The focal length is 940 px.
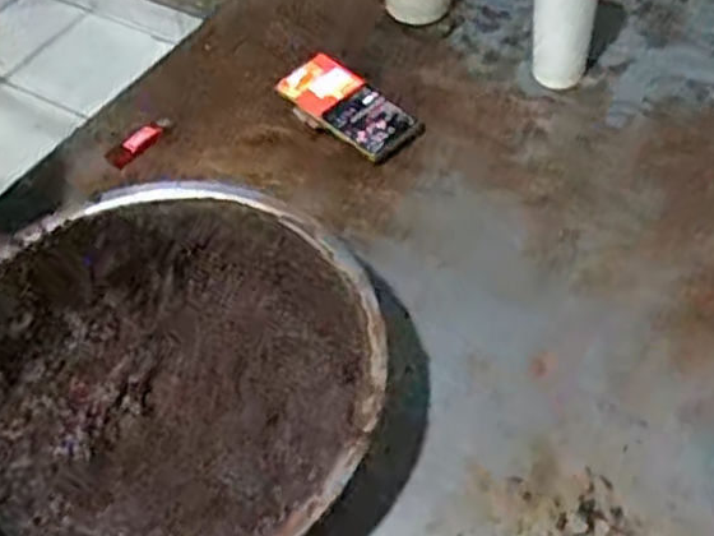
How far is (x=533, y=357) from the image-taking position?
2.672 ft

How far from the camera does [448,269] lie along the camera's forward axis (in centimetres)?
89.3

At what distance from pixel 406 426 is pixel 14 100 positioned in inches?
70.89

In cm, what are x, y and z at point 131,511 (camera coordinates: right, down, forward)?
(-17.3, 18.6, 74.2)

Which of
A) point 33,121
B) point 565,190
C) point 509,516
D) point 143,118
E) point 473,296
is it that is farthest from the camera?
point 33,121

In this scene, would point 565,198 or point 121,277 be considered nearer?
point 121,277

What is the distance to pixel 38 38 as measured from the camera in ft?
7.679

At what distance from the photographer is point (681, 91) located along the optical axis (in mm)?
1022

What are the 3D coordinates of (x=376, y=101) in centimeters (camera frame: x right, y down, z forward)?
(2.2, -18.1, 101.5)

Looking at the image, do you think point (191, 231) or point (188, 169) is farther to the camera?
point (188, 169)

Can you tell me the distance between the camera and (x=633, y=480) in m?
0.752

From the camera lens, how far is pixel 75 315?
79.3cm

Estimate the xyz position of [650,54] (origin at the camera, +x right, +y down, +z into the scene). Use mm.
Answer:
(337, -245, 1047)

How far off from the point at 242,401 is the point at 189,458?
0.060 meters

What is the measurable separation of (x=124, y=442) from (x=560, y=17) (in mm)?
607

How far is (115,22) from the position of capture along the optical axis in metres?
2.319

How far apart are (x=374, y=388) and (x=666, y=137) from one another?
0.507 meters

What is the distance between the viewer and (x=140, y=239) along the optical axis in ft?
2.653

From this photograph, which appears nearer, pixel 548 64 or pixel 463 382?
pixel 463 382

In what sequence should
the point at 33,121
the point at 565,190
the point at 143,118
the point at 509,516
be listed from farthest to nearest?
the point at 33,121, the point at 143,118, the point at 565,190, the point at 509,516

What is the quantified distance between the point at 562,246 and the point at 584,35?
0.798ft

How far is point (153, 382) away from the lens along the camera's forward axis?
0.800 m

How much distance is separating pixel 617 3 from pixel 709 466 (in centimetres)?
59.8
